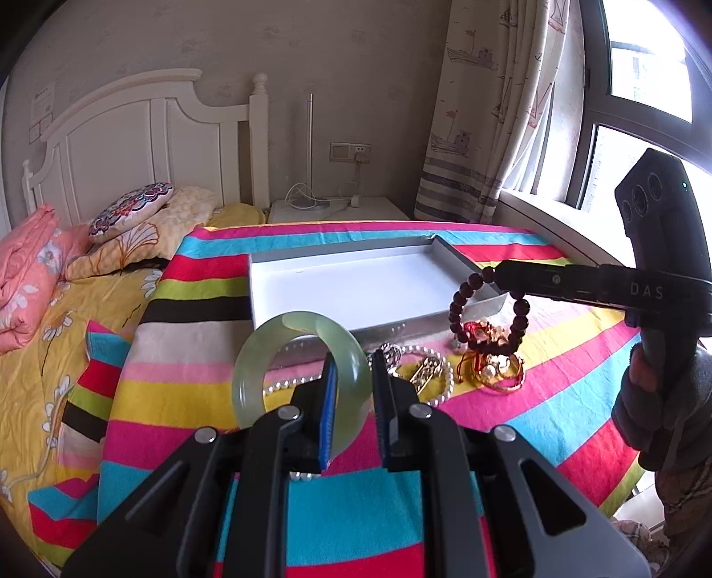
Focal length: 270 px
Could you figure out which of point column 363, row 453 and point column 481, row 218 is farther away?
point column 481, row 218
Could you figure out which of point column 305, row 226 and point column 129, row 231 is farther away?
point column 129, row 231
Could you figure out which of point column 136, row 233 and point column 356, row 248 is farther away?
point column 136, row 233
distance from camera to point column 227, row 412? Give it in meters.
approximately 0.191 m
